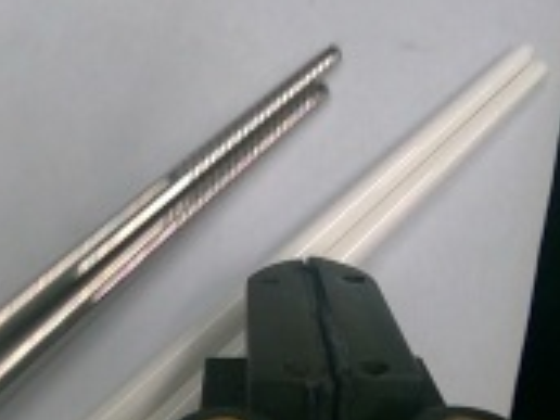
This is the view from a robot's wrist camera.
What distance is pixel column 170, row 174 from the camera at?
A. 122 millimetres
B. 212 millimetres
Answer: A.
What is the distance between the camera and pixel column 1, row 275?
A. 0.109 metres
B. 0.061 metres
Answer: A.
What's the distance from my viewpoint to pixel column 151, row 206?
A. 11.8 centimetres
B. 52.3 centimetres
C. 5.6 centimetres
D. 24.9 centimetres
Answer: A.
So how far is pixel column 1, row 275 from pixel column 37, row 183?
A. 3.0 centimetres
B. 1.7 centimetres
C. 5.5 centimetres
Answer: B.
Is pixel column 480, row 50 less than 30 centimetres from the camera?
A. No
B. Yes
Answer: B.
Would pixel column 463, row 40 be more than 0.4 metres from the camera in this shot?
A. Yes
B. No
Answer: B.
